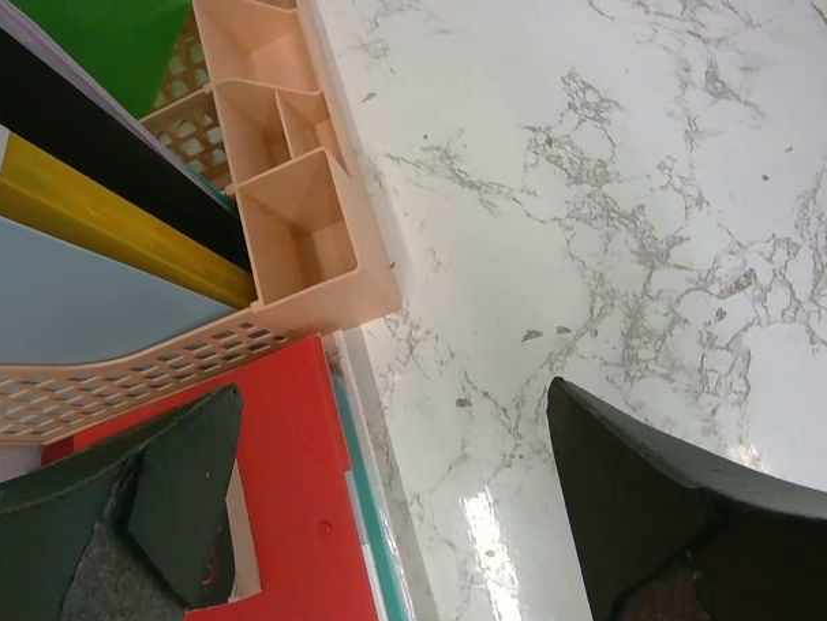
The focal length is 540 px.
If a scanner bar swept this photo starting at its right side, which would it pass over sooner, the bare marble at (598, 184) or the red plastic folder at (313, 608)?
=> the bare marble
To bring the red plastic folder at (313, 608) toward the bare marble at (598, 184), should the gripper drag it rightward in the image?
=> yes
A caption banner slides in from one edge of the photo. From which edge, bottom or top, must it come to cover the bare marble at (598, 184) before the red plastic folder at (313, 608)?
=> top
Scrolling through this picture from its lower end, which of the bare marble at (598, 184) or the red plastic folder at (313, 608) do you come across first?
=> the red plastic folder
